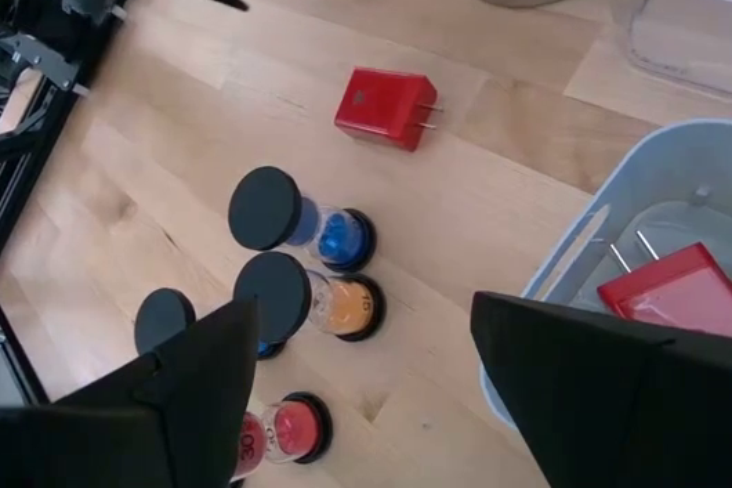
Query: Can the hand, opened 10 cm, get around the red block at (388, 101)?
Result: Yes
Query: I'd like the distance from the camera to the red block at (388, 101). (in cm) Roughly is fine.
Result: About 30 cm
